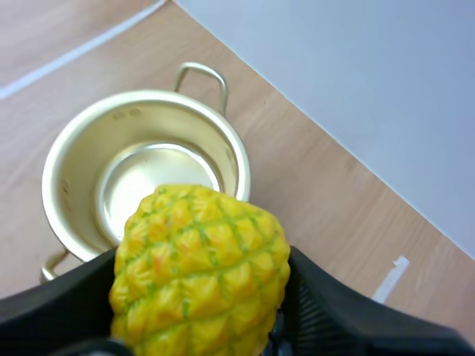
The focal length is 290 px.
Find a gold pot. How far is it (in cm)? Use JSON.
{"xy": [136, 141], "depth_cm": 30.3}
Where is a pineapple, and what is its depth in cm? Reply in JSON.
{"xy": [202, 270], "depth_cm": 8.3}
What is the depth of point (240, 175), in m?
0.247
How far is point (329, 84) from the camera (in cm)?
31.5
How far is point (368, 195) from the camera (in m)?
0.338
